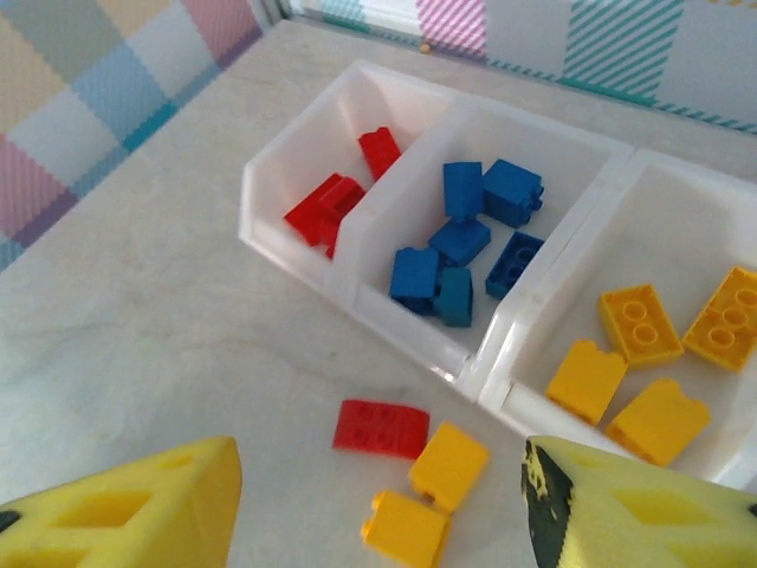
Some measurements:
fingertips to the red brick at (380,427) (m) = 0.213
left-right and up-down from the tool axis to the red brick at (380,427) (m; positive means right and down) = 0.002, 0.141
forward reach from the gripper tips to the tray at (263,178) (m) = 0.308
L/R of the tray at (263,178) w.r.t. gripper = left
